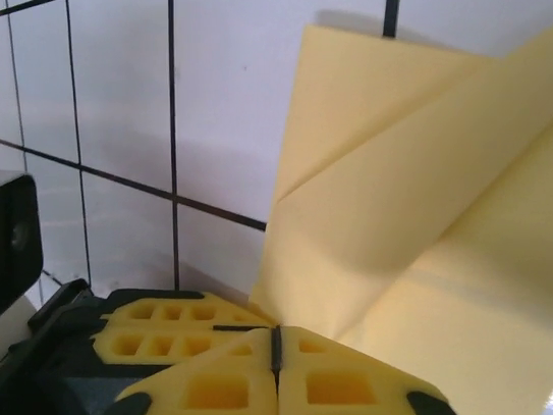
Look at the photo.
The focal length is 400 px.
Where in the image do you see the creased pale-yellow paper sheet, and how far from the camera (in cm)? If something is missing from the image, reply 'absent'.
(433,208), 11 cm

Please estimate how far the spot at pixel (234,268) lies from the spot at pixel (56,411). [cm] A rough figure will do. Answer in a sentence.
The estimated distance from the spot at pixel (56,411) to the spot at pixel (234,268) is 8 cm.

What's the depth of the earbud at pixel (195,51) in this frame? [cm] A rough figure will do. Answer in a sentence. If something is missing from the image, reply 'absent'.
absent

